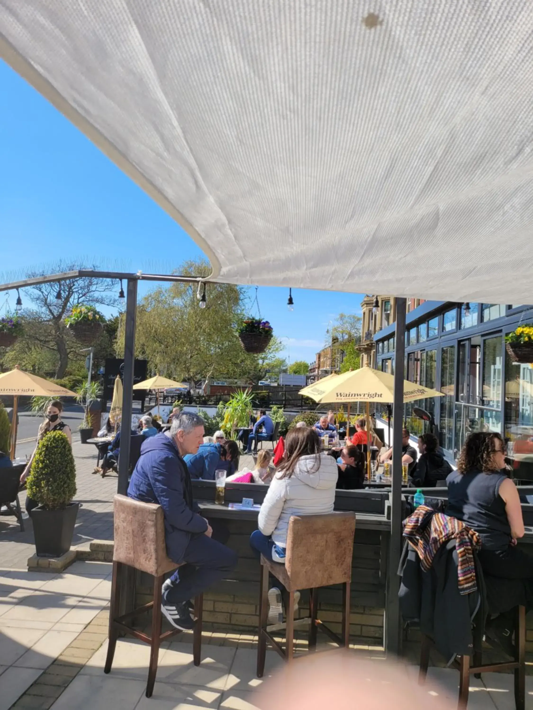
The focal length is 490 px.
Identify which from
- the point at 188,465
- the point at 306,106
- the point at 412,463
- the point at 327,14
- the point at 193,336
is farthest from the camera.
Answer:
the point at 193,336

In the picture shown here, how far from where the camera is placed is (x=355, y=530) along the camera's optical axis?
356 cm

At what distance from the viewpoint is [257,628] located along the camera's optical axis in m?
3.69

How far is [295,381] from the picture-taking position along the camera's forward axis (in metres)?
37.1

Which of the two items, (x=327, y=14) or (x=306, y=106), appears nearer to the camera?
(x=327, y=14)

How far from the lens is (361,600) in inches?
139

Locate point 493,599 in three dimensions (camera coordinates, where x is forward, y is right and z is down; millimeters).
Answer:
(2854, 1312, 1418)

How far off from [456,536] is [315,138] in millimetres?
2368

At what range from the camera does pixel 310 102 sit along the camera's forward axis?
1.19 metres

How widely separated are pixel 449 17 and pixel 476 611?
112 inches

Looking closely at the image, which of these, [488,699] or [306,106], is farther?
[488,699]

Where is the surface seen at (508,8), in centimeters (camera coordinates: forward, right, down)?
(88, 43, -62)

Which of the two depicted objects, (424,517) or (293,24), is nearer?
(293,24)

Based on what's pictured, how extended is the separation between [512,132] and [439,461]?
529 cm

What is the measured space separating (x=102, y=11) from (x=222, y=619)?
12.6 feet

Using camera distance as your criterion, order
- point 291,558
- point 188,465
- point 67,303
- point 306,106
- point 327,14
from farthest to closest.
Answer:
1. point 67,303
2. point 188,465
3. point 291,558
4. point 306,106
5. point 327,14

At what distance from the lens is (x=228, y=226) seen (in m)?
2.05

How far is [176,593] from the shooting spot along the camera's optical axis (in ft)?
10.5

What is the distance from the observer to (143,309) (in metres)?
27.2

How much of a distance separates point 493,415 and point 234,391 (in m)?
21.5

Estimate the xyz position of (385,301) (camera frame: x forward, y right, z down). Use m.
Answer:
(26.61, 6.42, -2.90)

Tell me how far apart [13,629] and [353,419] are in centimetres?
1221

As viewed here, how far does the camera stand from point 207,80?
1.15 m
